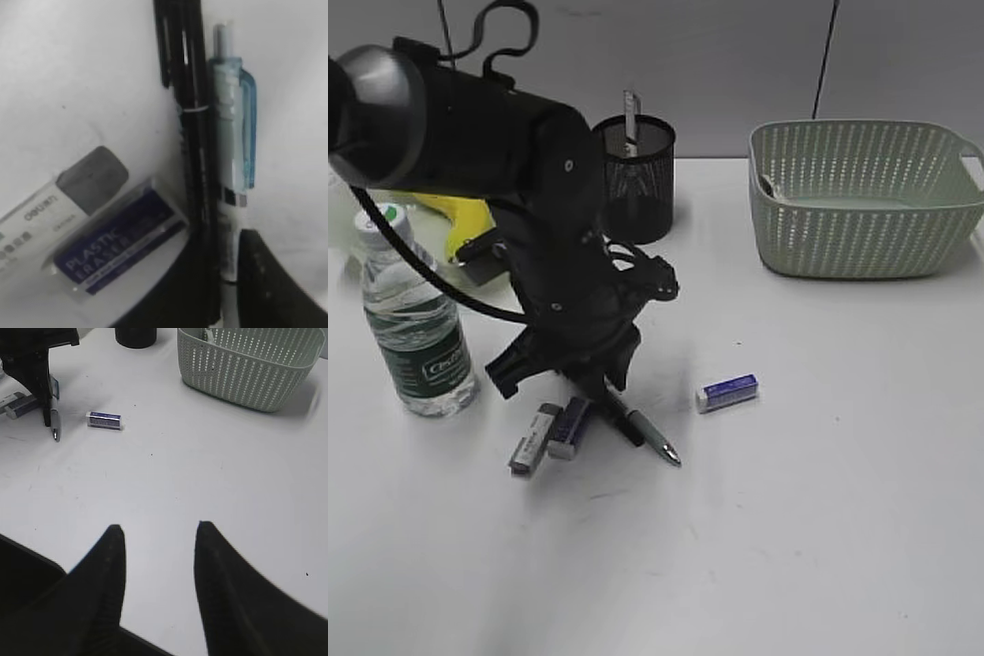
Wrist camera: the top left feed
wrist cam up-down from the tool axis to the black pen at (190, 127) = Up: 4 centimetres
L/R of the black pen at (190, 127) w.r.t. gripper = Left
